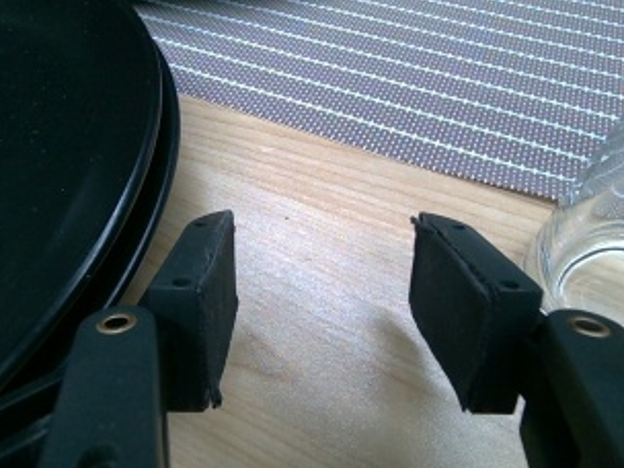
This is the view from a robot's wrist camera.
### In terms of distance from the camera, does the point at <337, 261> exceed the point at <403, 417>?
Yes.

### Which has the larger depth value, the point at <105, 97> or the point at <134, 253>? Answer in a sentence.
The point at <105, 97> is more distant.

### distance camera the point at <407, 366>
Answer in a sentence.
Its depth is about 11.1 centimeters.

